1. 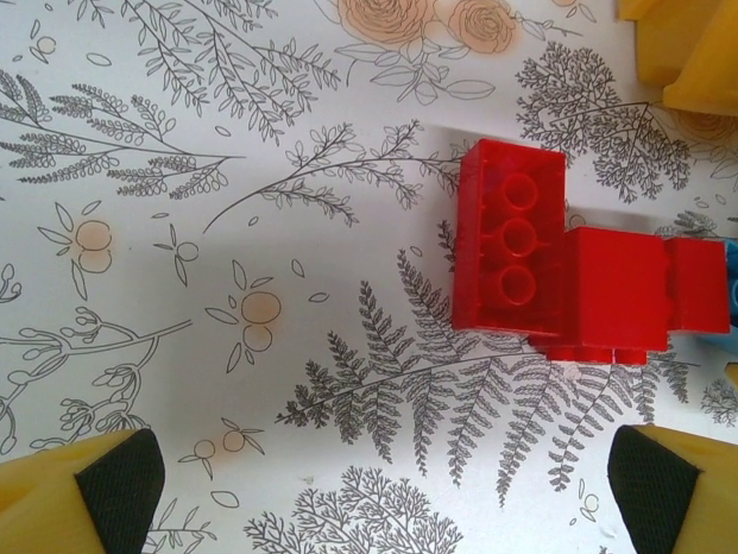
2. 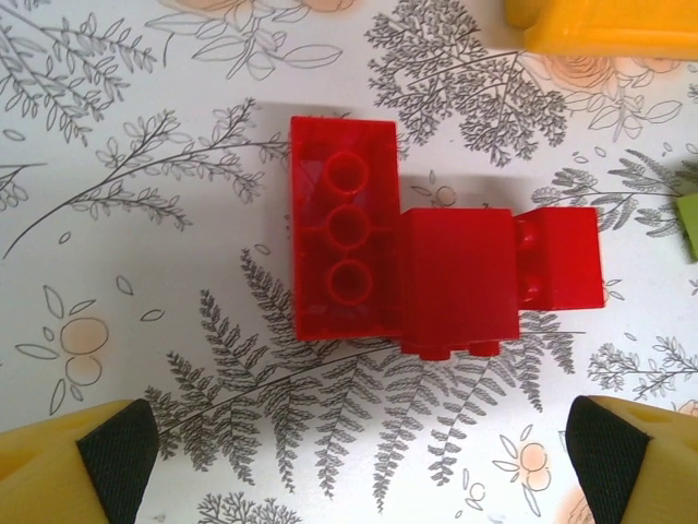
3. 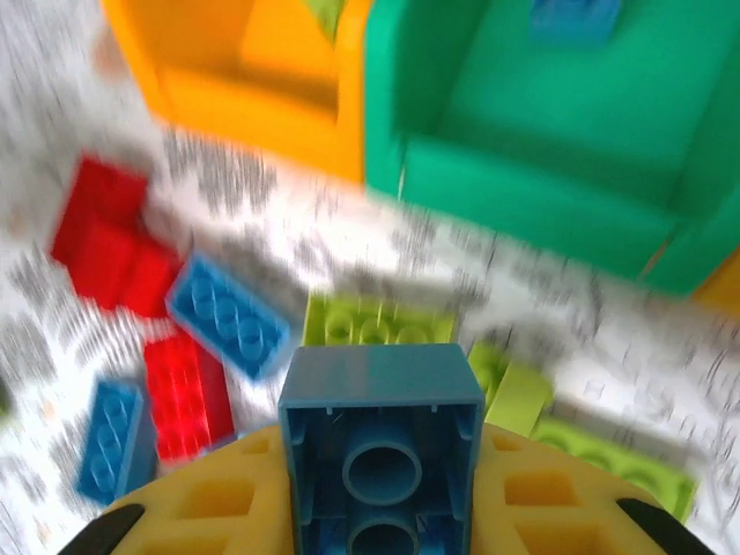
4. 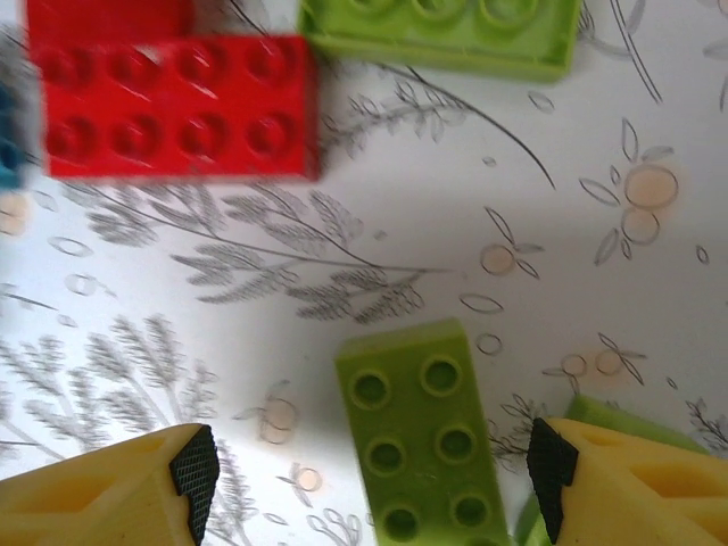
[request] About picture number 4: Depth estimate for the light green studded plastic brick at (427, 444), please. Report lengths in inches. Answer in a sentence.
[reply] The distance between the lens and the light green studded plastic brick at (427, 444) is 4.0 inches.
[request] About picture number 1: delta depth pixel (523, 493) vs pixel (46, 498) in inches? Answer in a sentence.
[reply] Relative to pixel (46, 498), pixel (523, 493) is further back by 3.8 inches.
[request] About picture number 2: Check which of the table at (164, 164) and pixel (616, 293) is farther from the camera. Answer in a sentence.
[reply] Of the table at (164, 164) and pixel (616, 293), the one sitting further away is pixel (616, 293).
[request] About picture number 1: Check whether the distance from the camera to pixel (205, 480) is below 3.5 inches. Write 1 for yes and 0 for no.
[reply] 0
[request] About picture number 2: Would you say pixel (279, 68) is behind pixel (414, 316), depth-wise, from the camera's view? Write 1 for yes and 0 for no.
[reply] 1
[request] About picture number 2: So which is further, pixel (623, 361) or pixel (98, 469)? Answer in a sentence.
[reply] Between pixel (623, 361) and pixel (98, 469), the one lying at greater depth is pixel (623, 361).
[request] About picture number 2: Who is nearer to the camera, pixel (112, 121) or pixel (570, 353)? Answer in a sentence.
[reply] Measured from the camera, the closer of pixel (112, 121) and pixel (570, 353) is pixel (112, 121).
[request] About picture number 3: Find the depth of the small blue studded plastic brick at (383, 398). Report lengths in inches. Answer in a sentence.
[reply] The small blue studded plastic brick at (383, 398) is at a depth of 2.7 inches.
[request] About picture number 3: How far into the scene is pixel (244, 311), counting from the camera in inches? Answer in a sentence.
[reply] In camera coordinates, pixel (244, 311) has a depth of 8.3 inches.
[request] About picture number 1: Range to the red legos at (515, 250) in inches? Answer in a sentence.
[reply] The distance from the camera to the red legos at (515, 250) comes out to 6.1 inches.
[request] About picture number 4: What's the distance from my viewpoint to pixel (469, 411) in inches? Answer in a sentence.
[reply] Pixel (469, 411) lies at roughly 3.9 inches from the camera.
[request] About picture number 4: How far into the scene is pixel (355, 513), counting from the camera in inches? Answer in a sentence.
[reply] Pixel (355, 513) is at a depth of 4.9 inches.
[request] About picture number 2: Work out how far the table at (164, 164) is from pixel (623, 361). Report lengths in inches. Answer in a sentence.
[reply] The direct distance between the table at (164, 164) and pixel (623, 361) works out to 7.2 inches.
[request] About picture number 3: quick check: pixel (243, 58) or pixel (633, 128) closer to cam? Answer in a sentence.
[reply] Looking at pixel (243, 58) and pixel (633, 128), the camera sits closer to pixel (633, 128).
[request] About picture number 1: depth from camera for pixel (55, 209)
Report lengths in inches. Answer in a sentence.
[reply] The distance from the camera to pixel (55, 209) is 5.9 inches.
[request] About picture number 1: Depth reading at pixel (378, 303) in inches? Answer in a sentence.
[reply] In camera coordinates, pixel (378, 303) has a depth of 6.4 inches.
